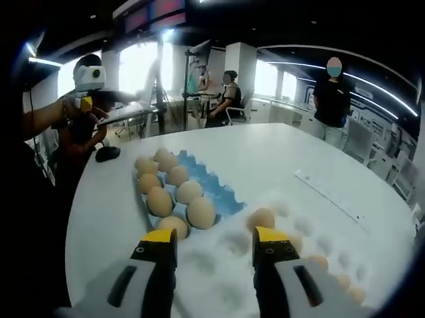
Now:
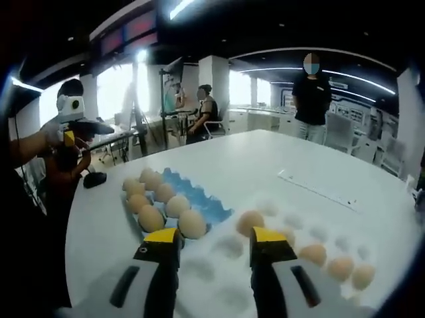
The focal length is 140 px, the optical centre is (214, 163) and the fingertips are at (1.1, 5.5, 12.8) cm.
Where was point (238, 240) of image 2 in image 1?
[245, 237]
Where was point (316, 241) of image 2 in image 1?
[321, 252]
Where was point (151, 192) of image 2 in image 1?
[164, 173]
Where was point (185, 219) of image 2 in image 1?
[195, 207]
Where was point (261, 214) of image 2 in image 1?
[273, 213]
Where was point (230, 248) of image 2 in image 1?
[237, 244]
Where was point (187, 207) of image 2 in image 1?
[199, 194]
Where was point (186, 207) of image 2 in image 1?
[198, 194]
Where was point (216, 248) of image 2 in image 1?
[222, 241]
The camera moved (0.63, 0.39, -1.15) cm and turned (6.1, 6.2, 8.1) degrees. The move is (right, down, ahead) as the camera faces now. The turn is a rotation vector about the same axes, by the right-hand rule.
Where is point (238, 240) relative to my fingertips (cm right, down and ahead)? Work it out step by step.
Match in image 1: (245, 237)
Lens distortion: too large to triangulate
Depth ≈ 16.6 cm
Right of the camera ≈ 3.2 cm
Down from the camera ≈ 10.4 cm
Offset = (right, down, depth) - fingertips = (3.2, 10.4, 16.6) - (1.1, 5.5, 12.8) = (2.1, 4.9, 3.8) cm
Would the fingertips close on that exact spot? no
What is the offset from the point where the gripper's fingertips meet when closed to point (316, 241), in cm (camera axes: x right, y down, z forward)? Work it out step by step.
Match in image 1: (321, 252)
Lens distortion: too large to triangulate
Depth ≈ 14.0 cm
Right of the camera ≈ 14.9 cm
Down from the camera ≈ 11.5 cm
Offset = (right, down, depth) - fingertips = (14.9, 11.5, 14.0) - (1.1, 5.5, 12.8) = (13.8, 6.0, 1.2) cm
Would the fingertips close on that exact spot? no
